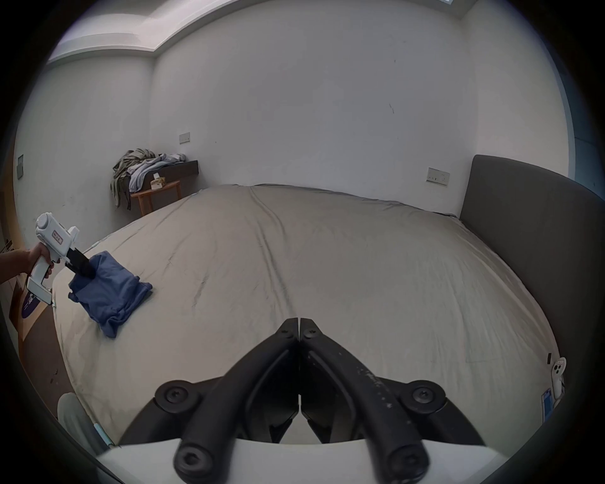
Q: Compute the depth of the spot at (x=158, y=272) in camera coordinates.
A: about 16.1 in
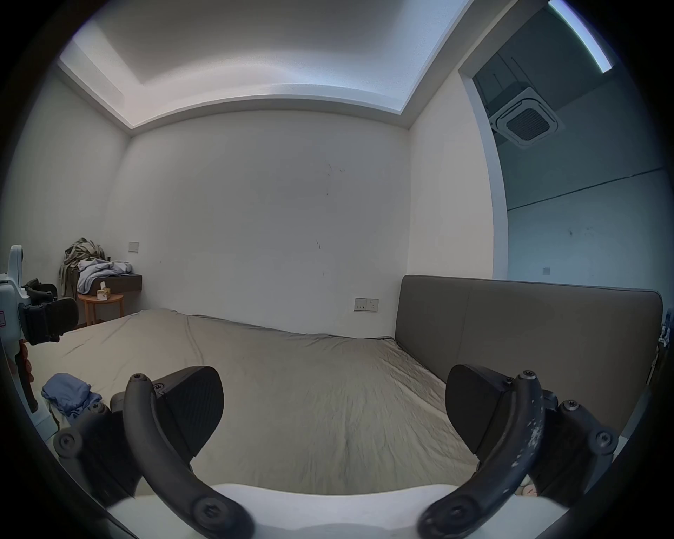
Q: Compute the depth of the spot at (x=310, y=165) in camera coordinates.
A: about 55.2 in
